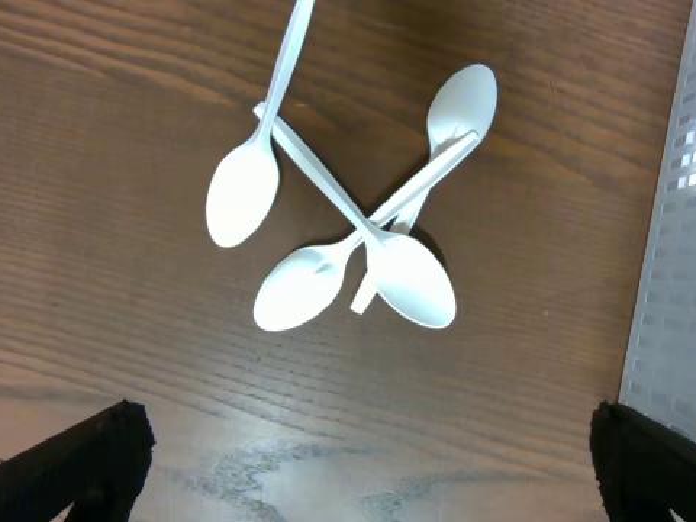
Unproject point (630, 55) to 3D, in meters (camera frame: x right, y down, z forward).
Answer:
(0.178, -0.129, 0.287)

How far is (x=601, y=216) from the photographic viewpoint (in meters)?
0.286

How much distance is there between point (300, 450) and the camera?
0.280m

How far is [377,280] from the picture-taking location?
0.268 metres

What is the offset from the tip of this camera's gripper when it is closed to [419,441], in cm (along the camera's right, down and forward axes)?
(4.1, 7.5, 18.7)

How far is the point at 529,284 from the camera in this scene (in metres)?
0.284

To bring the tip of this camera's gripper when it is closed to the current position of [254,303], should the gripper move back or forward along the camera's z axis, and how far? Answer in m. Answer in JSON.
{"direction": "forward", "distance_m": 0.185}

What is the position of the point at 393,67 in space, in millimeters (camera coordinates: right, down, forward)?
(28, -117, 284)

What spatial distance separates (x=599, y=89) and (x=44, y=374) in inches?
14.80

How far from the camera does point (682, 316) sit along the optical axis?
0.767ft

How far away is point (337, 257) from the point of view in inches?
10.86

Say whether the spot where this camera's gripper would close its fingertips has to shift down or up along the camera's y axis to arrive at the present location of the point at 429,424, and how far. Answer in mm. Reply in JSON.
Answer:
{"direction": "down", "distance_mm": 65}

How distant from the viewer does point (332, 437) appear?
0.281 m

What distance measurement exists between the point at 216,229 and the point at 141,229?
0.050m

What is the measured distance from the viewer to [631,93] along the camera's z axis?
28.7cm

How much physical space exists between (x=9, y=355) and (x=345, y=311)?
0.645ft

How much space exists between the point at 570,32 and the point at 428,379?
23.2 centimetres

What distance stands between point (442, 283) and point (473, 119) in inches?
4.02

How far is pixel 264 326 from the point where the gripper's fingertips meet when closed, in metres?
0.190

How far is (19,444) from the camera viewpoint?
277mm

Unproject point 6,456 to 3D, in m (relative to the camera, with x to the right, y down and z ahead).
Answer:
(-0.197, 0.113, 0.277)

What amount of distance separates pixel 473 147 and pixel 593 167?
0.079 meters
